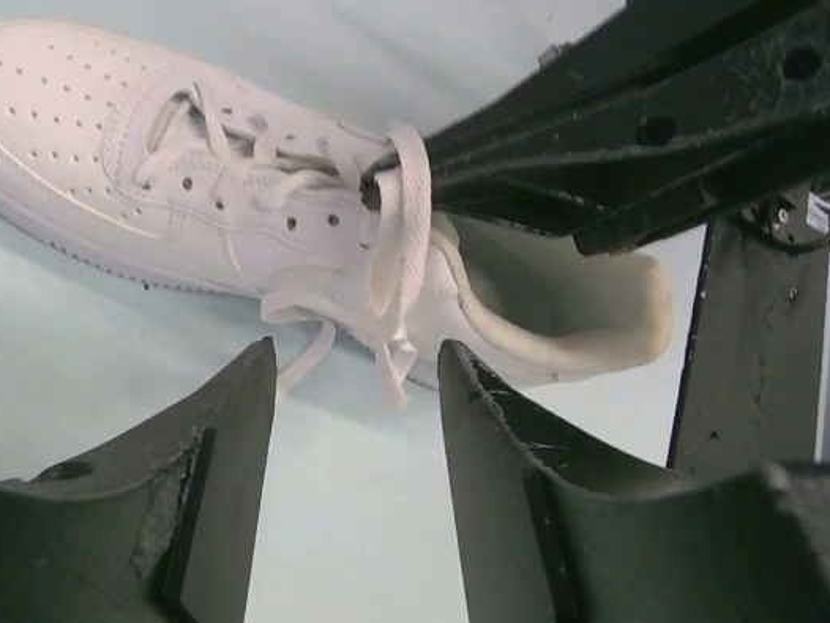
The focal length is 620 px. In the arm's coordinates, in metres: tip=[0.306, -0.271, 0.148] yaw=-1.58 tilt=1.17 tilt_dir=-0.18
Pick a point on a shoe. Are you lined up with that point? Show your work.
Shoe: at (138, 158)
Spot straight below the gripper: (240, 397)
Gap right in the image: about -0.053 m
Gap up in the image: about 0.074 m
Image right, in the arm's axes = (cos(yaw), sin(yaw)) = (cos(-1.58), sin(-1.58)) = (-0.009, -1.000)
Image up, in the arm's axes = (-sin(yaw), cos(yaw)) = (1.000, -0.009)
Move = gap right * image right + gap up * image up = -0.053 * (-0.009, -1.000) + 0.074 * (1.000, -0.009) = (0.074, 0.052) m
Goal = tip + move = (0.306, -0.271) + (0.074, 0.052) = (0.380, -0.219) m
Distance to move = sqrt(0.074^2 + 0.052^2) = 0.090 m
Lined up (within 0.02 m)? 0.090 >= 0.02, so no
